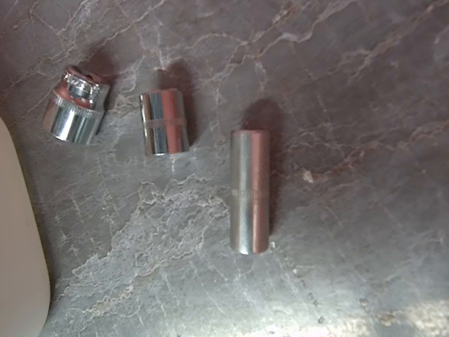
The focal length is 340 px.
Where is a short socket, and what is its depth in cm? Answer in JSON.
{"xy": [76, 99], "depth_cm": 15.2}
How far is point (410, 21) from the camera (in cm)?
12.8
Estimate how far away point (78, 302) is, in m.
0.188
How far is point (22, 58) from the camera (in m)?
0.183
